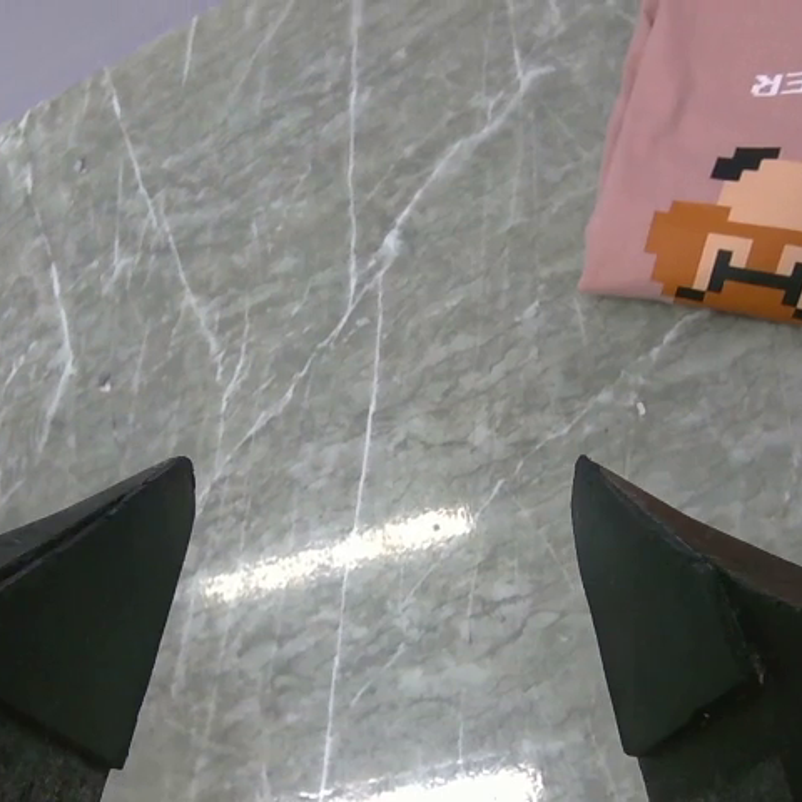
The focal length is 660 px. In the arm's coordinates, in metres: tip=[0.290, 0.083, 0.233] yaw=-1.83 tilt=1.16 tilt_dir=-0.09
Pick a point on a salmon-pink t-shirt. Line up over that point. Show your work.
Salmon-pink t-shirt: at (762, 192)
Where the gripper would land: (542, 532)
Gap right in the picture ≈ 0.120 m
Gap up in the picture ≈ 0.157 m
Picture right, in the arm's axes = (cos(yaw), sin(yaw)) = (cos(-1.83), sin(-1.83)) = (-0.256, -0.967)
Picture up, in the arm's axes = (-sin(yaw), cos(yaw)) = (0.967, -0.256)
Move = gap right · picture right + gap up · picture up = 0.120 · (-0.256, -0.967) + 0.157 · (0.967, -0.256) = (0.121, -0.156) m
Target = tip + move = (0.290, 0.083) + (0.121, -0.156) = (0.411, -0.073) m
Distance to move = √(0.121² + (-0.156)²) = 0.197 m
Lined up before moving (within 0.02 m)? 0.197 ≥ 0.02, so no
